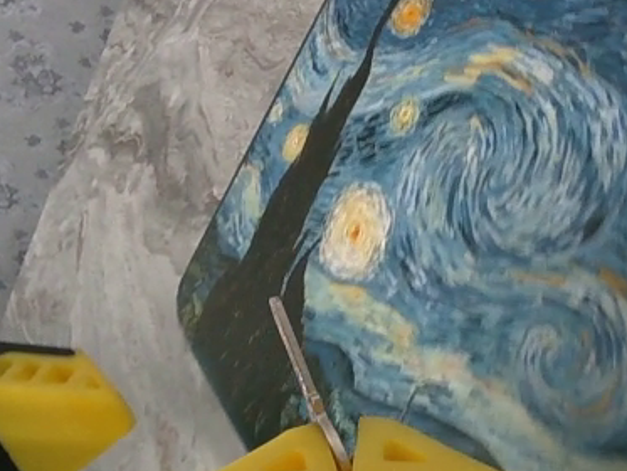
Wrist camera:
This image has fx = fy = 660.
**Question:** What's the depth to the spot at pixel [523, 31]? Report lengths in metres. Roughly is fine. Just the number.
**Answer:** 0.13

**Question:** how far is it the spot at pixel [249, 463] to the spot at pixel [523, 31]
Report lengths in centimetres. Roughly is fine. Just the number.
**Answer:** 10

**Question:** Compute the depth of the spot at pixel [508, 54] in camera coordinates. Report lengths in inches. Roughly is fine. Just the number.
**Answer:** 5

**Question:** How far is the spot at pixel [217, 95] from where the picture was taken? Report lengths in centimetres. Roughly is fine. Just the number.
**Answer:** 39

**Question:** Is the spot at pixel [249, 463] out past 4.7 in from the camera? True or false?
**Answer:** False

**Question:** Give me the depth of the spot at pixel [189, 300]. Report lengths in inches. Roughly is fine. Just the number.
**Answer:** 8

